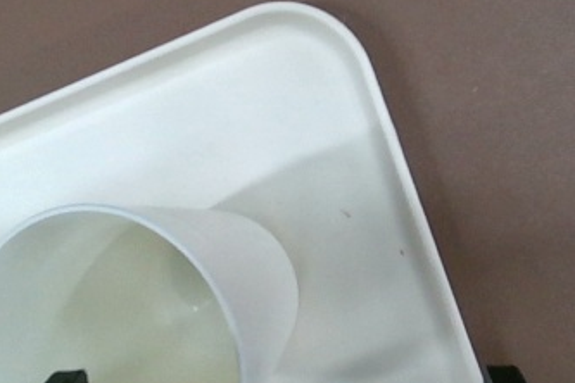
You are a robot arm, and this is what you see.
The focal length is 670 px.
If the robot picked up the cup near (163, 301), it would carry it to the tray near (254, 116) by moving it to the right in the frame.
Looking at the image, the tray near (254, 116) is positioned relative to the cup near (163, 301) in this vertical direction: up.
